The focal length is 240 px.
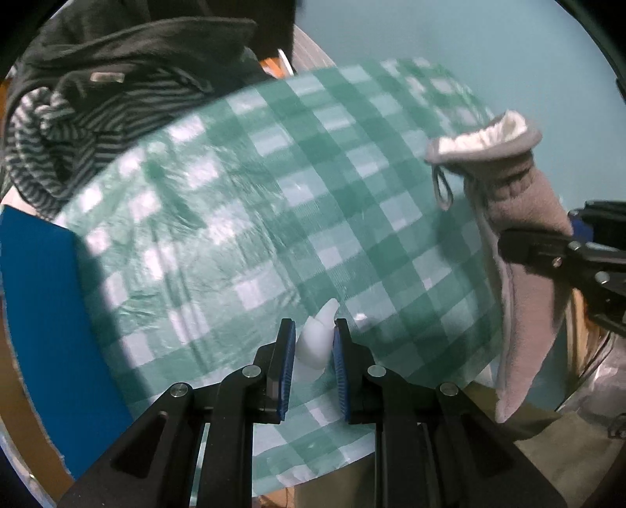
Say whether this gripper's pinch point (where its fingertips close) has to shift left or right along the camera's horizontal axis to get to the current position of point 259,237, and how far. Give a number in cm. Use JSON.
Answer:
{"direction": "left", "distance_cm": 4.2}

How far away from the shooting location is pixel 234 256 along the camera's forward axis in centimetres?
18.6

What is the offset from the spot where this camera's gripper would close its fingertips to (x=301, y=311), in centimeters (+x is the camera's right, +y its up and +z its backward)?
(-0.8, -0.3, -5.5)

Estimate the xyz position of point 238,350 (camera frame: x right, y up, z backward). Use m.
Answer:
(-0.058, -0.070, -0.176)

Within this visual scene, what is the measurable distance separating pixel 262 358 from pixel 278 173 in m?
0.160

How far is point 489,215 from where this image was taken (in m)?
0.099

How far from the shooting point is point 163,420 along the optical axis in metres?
0.052

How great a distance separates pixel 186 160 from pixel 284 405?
22.0 centimetres

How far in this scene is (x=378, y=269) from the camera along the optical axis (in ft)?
0.642

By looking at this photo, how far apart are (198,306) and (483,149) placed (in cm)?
21.2

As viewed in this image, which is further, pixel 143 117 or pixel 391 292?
pixel 143 117

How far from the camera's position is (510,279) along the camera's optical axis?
102 mm

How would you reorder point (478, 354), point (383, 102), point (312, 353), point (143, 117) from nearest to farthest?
1. point (312, 353)
2. point (478, 354)
3. point (383, 102)
4. point (143, 117)

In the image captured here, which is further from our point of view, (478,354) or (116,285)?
(478,354)

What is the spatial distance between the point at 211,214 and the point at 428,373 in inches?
9.46

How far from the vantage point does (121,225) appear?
17.8cm

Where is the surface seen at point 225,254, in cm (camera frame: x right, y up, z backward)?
(-7.0, 0.7, -18.5)

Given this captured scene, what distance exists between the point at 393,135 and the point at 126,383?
370mm

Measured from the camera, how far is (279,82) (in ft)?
0.707

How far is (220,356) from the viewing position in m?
0.174

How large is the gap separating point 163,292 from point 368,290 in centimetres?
17.4

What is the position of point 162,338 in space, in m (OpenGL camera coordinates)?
(-0.128, -0.065, -0.170)

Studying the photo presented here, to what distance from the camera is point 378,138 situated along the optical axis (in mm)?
214

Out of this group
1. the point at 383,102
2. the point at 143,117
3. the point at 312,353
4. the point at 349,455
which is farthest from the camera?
the point at 143,117

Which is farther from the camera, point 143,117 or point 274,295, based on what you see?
point 143,117

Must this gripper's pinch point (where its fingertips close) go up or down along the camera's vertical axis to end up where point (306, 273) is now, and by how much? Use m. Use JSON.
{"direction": "up", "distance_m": 0.026}

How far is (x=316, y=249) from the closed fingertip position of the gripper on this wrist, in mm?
78
